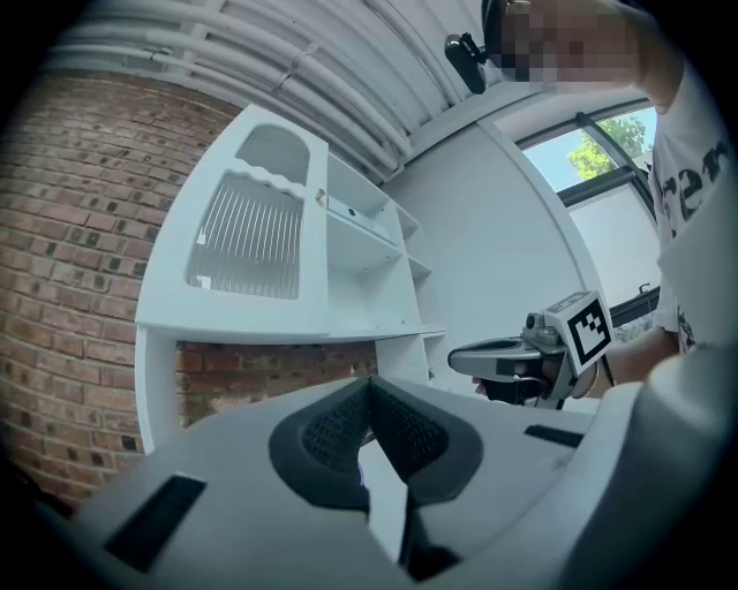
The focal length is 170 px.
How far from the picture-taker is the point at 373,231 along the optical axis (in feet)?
1.86

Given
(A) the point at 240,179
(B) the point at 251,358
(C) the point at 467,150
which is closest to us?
(A) the point at 240,179

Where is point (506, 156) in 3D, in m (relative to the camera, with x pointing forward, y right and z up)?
(0.830, 0.947, 0.943)

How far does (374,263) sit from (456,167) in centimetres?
112.7

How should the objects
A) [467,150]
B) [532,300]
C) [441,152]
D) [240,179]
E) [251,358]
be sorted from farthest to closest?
[441,152] → [467,150] → [532,300] → [251,358] → [240,179]

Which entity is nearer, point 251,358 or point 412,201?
point 251,358

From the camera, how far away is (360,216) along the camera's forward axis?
21.59 inches

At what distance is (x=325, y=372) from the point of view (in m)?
0.67

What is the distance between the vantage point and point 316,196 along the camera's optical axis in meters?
0.40

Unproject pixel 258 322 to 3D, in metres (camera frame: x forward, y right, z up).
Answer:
(0.239, -0.170, -0.047)

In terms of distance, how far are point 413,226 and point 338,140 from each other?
82.2cm

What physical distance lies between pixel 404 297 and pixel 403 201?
1104mm

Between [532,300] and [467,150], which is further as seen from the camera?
[467,150]

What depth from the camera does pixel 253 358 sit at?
0.50 m

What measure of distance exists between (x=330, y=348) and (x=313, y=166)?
67.8 cm

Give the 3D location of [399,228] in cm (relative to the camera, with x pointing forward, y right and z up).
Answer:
(77.6, 13.7, 29.4)

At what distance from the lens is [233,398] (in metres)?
0.41

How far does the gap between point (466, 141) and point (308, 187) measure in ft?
4.88

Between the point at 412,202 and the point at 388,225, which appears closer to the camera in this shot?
the point at 388,225

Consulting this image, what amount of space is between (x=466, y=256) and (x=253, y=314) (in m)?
1.14

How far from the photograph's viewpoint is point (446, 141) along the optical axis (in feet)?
3.80

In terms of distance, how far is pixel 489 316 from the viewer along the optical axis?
2.863 ft

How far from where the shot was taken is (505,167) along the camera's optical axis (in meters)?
0.84
